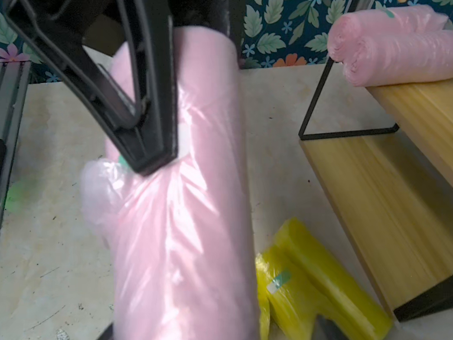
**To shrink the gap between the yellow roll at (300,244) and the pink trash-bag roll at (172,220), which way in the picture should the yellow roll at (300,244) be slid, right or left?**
left

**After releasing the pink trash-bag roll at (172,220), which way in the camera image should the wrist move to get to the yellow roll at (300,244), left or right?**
right

